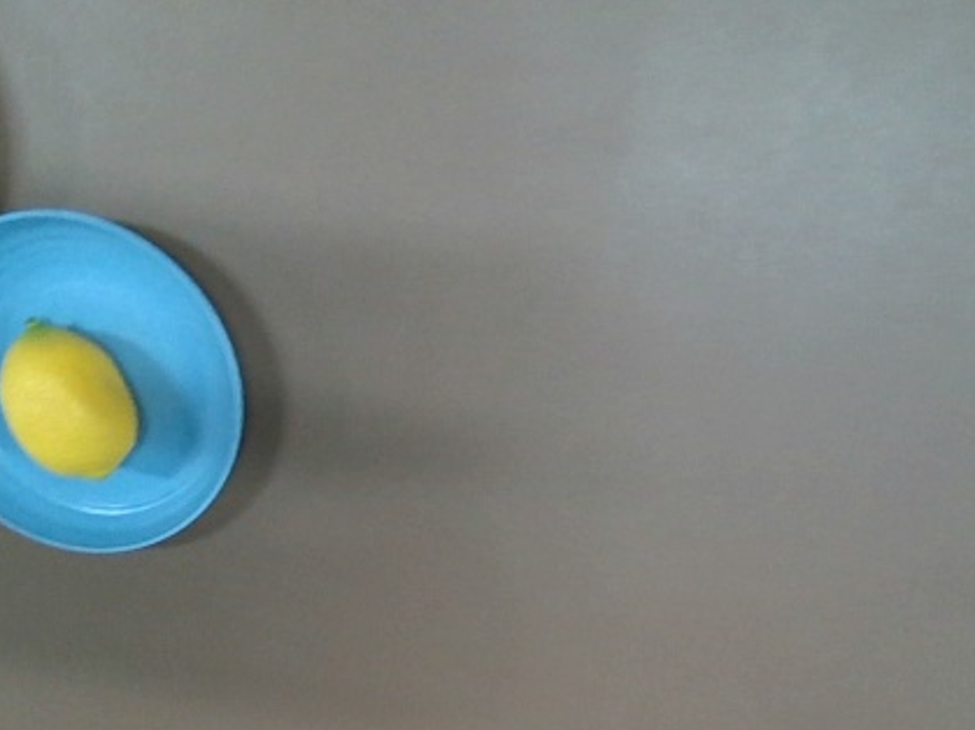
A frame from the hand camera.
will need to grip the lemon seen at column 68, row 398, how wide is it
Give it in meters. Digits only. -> 0.079
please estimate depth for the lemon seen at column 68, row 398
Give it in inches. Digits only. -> 18.7
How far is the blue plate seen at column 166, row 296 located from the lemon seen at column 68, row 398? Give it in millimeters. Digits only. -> 78
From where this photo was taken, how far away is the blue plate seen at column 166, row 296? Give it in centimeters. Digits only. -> 50.4
